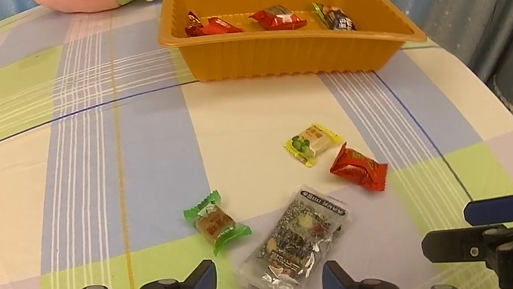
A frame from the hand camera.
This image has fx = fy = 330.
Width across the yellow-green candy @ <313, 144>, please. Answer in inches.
1.0
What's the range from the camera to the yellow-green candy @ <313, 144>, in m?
0.276
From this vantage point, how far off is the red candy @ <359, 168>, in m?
0.257
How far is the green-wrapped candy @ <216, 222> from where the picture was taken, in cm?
22.5
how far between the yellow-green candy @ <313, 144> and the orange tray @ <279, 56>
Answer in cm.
10.3
